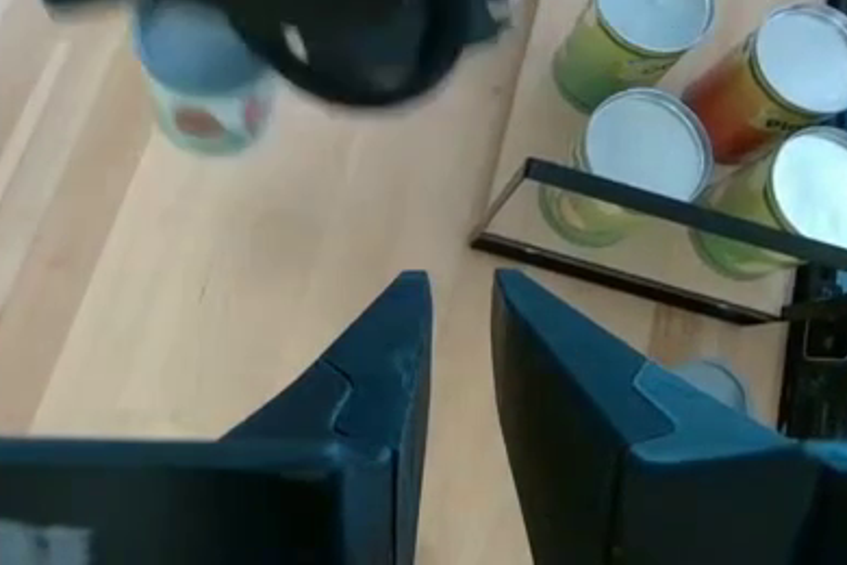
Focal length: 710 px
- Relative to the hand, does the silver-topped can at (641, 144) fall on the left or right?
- right
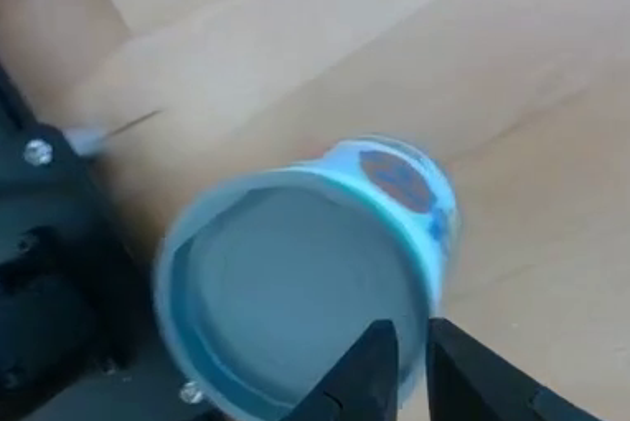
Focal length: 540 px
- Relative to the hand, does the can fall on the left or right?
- left
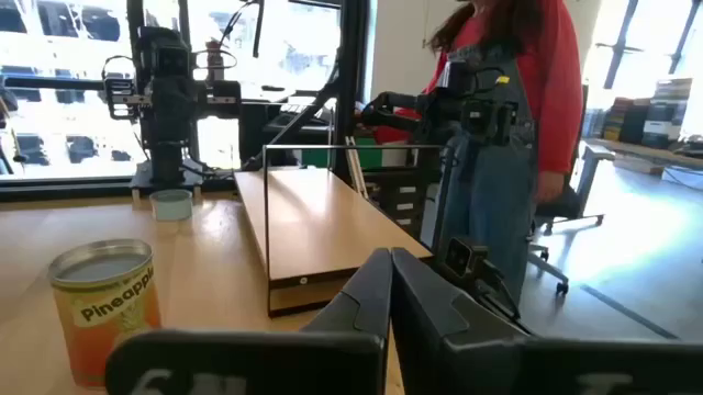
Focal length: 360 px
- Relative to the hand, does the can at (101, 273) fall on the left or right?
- left
